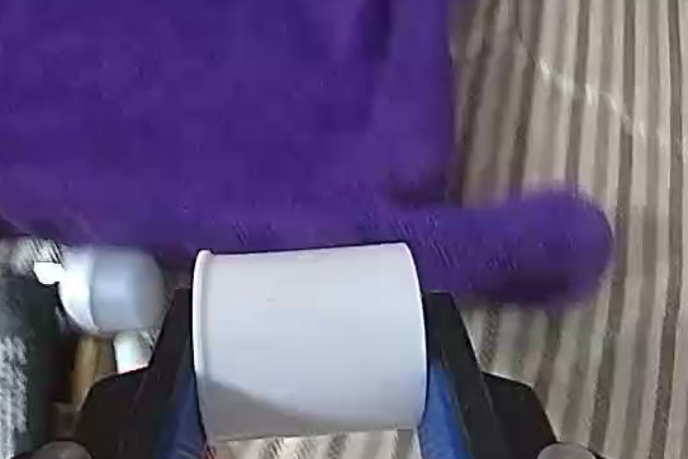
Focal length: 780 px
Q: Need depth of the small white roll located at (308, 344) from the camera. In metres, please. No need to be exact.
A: About 0.10 metres from the camera.
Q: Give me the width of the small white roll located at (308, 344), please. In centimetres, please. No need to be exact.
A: Something like 3 centimetres.
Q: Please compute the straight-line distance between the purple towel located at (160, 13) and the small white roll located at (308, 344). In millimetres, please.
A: Roughly 188 millimetres.
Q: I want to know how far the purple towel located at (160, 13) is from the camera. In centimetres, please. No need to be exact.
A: Looks like 27 centimetres.
